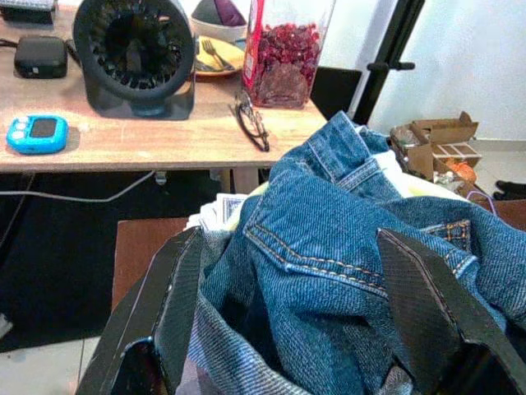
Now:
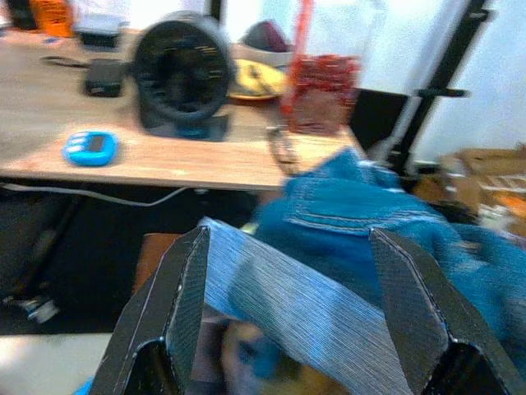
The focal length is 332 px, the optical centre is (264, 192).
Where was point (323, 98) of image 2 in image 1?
[286, 69]
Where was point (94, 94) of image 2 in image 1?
[31, 75]
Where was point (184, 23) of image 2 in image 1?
out of view
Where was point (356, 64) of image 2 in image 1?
[318, 32]
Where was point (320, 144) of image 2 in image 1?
[286, 117]
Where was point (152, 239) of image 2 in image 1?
[123, 227]
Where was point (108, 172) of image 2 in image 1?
[62, 159]
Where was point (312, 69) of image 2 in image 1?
[273, 40]
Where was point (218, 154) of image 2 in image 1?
[183, 132]
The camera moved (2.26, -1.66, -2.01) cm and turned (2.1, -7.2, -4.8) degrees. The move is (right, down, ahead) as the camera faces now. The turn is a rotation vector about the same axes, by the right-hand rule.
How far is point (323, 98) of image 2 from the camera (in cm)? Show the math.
Match in image 1: (286, 69)
Lens distortion: small
Without the rotation = (286, 69) rotated by (-2.1, 7.2, 4.8) degrees = (338, 85)
Shift in x = 338 - 323 = 15 px
Pixels from centre = 338 - 264 = 74 px
Depth = (focal length · move right - pixels from centre · move ahead) / shift = (332 · 2.26 - 74 · (-2.01)) / 15 = (750.32 - (-148.74)) / 15 = 899.06 / 15 = 59.9 cm
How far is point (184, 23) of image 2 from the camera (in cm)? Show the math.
Match in image 1: out of view, so can't triangulate
Depth by eye ≈ 46.2 cm
